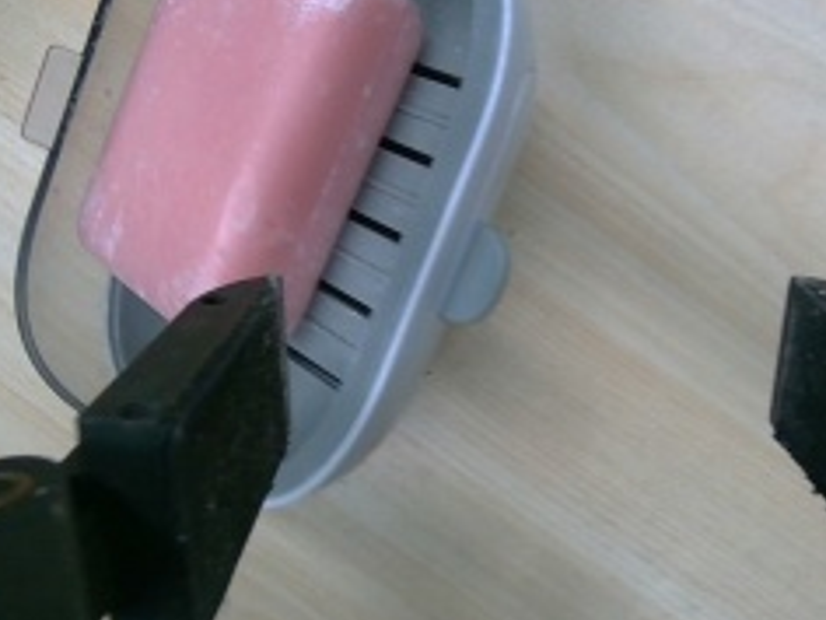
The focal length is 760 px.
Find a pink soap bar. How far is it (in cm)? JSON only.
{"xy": [285, 26], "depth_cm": 15.0}
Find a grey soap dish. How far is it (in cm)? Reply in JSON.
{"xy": [421, 260], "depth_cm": 15.4}
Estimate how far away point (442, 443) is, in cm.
20.5
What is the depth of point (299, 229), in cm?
15.8
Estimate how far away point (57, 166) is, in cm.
20.8
